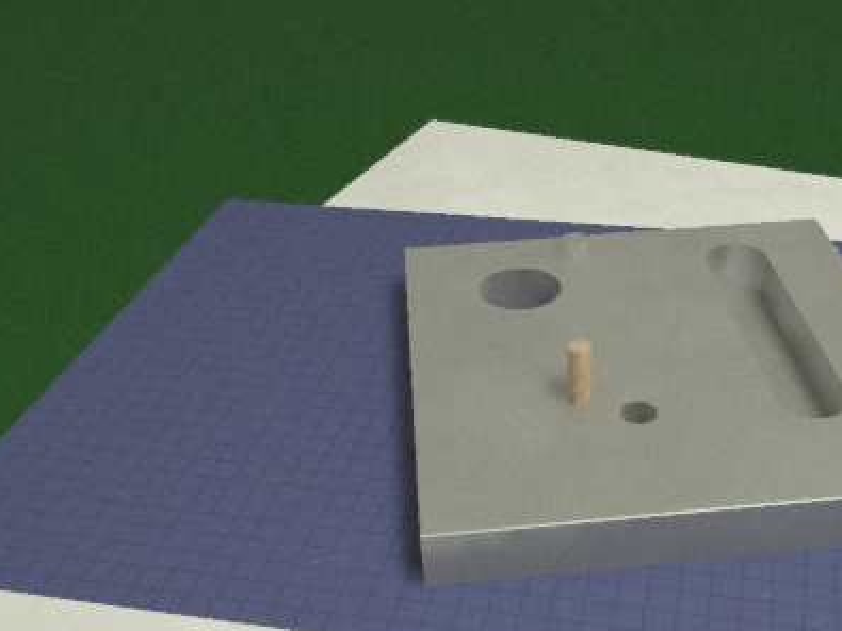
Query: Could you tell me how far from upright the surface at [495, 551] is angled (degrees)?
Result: about 0 degrees
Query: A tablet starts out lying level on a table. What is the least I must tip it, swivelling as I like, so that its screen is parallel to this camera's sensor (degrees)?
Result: about 59 degrees
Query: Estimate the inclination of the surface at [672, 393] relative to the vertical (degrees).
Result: about 90 degrees
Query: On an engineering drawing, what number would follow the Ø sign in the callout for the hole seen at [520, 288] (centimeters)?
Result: about 4 cm
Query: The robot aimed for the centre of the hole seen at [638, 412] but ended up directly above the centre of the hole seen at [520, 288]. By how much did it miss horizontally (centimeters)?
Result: about 11 cm
